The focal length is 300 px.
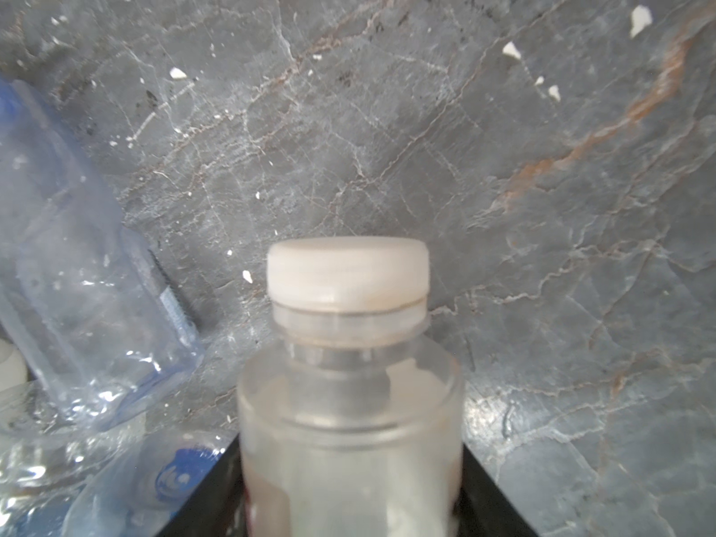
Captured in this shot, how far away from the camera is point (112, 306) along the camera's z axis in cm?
11.7

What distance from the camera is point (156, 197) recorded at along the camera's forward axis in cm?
15.7

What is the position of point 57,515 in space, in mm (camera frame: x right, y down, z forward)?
(-114, 88, 111)

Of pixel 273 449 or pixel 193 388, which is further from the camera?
pixel 193 388

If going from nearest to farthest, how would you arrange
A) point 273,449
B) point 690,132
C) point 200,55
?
point 273,449
point 690,132
point 200,55

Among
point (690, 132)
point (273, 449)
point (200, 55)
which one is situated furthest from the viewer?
point (200, 55)

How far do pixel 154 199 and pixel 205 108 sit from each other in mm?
52

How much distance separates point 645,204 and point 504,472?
0.118m

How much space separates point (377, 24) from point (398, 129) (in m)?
0.046

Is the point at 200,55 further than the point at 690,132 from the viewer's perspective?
Yes

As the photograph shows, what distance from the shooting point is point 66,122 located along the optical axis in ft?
0.540

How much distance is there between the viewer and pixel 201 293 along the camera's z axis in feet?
0.508

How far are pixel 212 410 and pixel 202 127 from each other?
137mm

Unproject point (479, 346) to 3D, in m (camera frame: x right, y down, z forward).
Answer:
(0.053, 0.032, 0.134)

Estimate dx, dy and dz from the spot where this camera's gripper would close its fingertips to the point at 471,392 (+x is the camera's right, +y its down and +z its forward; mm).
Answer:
(54, 2, 41)

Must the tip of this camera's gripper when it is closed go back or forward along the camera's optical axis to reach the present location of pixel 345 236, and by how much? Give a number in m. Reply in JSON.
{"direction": "forward", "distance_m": 0.048}

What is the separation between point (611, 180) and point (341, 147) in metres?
0.114

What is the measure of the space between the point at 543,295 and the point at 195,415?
179 millimetres

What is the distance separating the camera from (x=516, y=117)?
0.129 meters

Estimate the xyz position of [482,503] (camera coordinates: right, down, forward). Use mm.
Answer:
(29, 51, 71)

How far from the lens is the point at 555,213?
0.128 meters

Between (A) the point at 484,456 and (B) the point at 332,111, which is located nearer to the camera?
(A) the point at 484,456

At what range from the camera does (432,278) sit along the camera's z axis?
137 millimetres

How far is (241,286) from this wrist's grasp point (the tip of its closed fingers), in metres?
0.090

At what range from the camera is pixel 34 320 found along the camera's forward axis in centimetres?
11.0

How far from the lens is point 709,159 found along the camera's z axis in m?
0.119

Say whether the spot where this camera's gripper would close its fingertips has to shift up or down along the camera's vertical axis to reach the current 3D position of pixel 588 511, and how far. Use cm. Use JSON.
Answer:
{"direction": "down", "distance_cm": 4.6}
